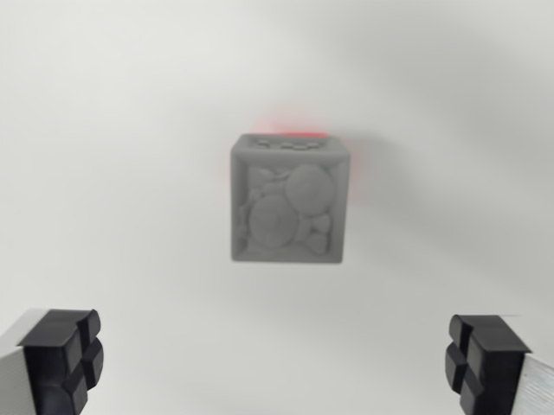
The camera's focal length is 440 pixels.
* **required jaw opening for the grey cube at pixel (x=289, y=179):** 2.1 inches
* **the grey cube at pixel (x=289, y=179) z-depth:** 8.0 inches
